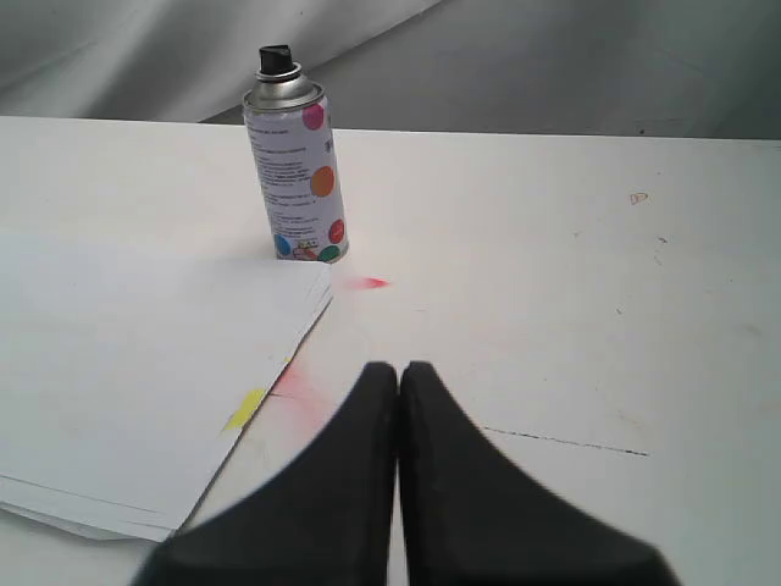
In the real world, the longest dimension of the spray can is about 0.16 meters.
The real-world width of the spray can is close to 0.06 meters.
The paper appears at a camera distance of 0.39 meters.
